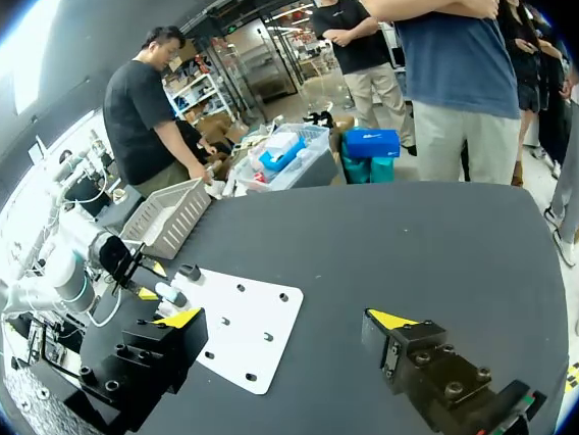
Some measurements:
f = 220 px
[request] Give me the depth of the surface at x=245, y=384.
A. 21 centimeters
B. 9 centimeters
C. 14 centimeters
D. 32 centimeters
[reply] A
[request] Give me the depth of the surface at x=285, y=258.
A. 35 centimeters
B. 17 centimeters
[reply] A
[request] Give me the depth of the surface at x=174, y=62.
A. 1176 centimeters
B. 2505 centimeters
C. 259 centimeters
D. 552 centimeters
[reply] C
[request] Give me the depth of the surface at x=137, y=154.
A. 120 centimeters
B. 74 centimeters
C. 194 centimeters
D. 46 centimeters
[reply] B
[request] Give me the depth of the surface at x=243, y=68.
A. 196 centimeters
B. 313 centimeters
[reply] B
